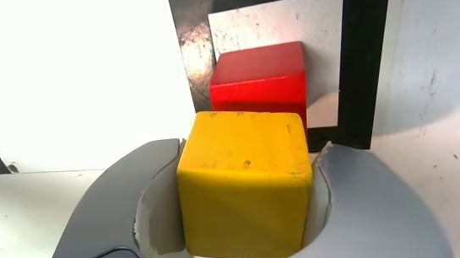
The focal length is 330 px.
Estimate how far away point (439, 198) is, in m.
0.20
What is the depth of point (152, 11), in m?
0.17
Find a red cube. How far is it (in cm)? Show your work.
Location: (262, 78)
Endpoints: (210, 86), (305, 86)
Size in pixels = 305 − 210 = 95 px
Real size ≈ 3.9 cm
Depth = focal length × real size ÷ size in pixels = 330 × 3.9 ÷ 95 = 13.5 cm
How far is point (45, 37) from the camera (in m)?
0.19
